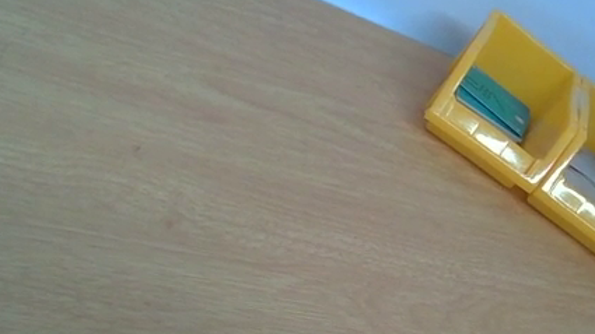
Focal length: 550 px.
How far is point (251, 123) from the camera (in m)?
0.402
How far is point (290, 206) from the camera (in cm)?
37.3
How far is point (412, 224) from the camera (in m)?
0.427
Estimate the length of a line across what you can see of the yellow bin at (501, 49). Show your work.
True span ≈ 12.3 cm
Opposite edges: (455, 63), (564, 148)
Span in pixels = √((564 - 455)² + (148 - 63)²) = 138 px
